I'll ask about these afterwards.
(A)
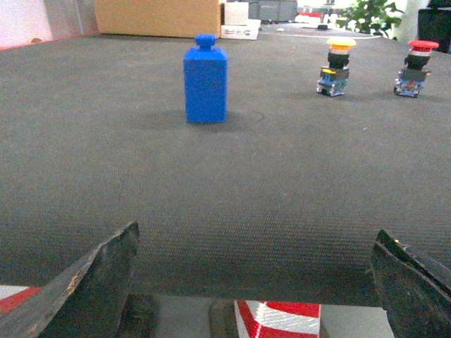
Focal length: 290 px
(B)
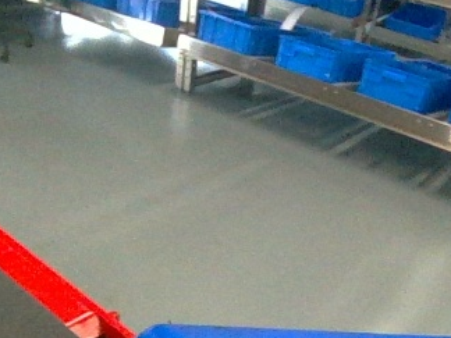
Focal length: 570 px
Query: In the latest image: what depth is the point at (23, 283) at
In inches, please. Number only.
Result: 21.3
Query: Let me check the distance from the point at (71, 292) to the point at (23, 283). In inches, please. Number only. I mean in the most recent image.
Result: 2.0
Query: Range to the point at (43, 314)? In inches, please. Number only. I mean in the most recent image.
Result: 19.5
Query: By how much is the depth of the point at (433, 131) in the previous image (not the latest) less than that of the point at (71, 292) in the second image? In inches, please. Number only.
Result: 7.5
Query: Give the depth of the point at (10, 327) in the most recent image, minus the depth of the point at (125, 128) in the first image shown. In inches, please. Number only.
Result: 6.4
